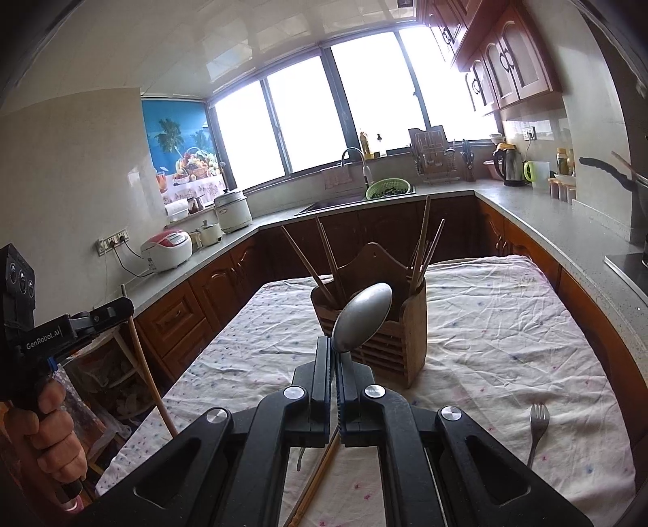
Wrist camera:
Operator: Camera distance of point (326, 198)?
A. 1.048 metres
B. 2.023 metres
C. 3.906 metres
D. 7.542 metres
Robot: B. 2.023 metres
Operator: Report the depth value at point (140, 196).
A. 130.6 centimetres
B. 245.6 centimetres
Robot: A. 130.6 centimetres
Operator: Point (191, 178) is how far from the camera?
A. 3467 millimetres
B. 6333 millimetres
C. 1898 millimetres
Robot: C. 1898 millimetres
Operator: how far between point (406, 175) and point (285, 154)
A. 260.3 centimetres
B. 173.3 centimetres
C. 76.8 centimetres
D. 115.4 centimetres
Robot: D. 115.4 centimetres
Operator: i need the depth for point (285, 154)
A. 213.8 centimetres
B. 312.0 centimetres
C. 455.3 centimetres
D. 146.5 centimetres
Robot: A. 213.8 centimetres
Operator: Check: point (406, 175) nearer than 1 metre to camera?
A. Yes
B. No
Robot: B. No
